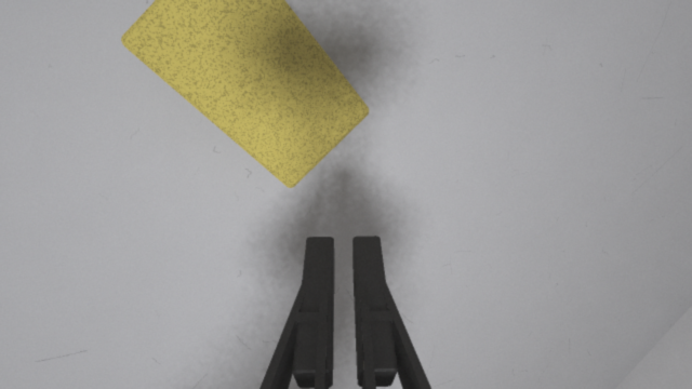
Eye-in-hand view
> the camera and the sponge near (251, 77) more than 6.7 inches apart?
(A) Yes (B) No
B
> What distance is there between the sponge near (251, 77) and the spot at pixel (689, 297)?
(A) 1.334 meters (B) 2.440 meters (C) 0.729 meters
C
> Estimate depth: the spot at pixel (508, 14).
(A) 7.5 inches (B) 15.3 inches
A
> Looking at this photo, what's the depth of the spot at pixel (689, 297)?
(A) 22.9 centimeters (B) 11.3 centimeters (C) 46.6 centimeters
C
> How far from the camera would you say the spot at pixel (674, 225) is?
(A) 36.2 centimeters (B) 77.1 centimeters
A
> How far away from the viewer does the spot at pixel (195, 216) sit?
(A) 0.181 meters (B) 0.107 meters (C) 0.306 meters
A
